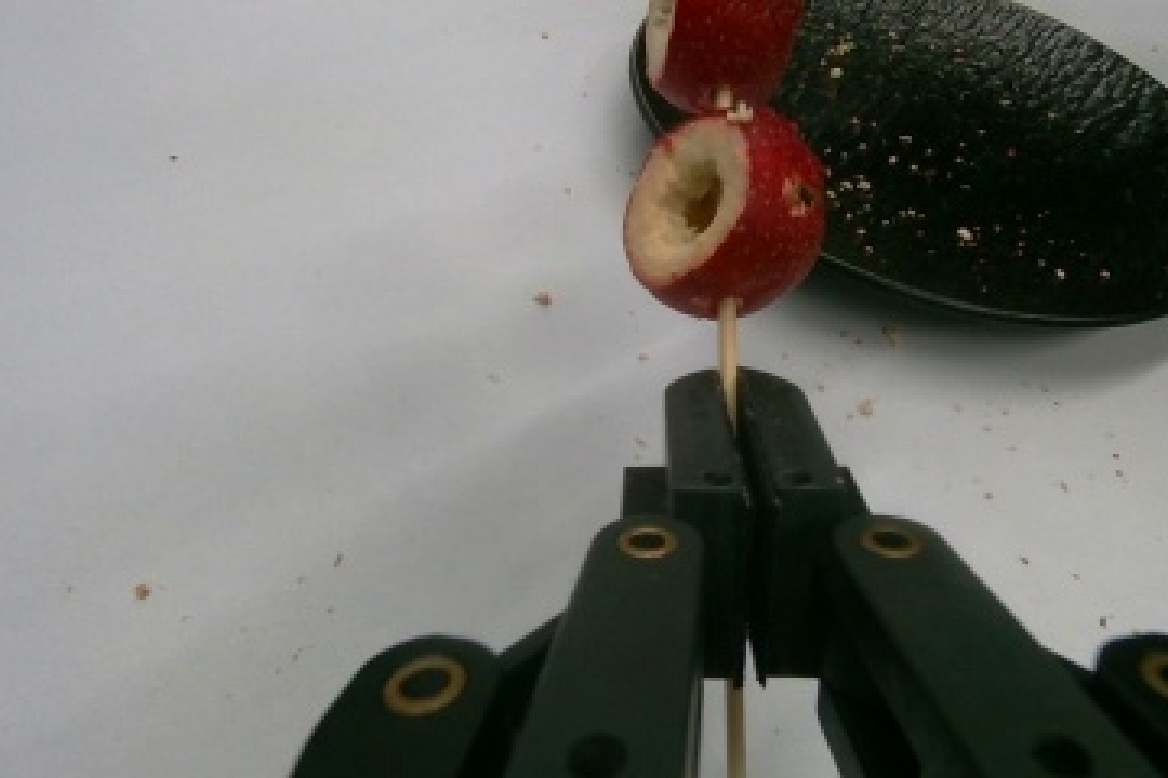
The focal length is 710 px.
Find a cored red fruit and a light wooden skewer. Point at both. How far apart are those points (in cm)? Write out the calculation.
Cored red fruit: at (725, 222), depth: about 8.4 cm
Light wooden skewer: at (728, 377), depth: about 10.1 cm
Gap in the image plane: about 1.8 cm
Depth gap = 10.1 - 8.4 = 1.7 cm
Total distance = sqrt(gap in the image plane^2 + depth gap^2) = sqrt(1.8^2 + 1.7^2) = 2.5 cm
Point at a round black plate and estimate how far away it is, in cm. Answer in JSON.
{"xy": [1039, 196], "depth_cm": 23.5}
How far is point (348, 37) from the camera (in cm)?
25.9
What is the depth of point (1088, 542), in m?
0.165
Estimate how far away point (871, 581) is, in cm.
6.5
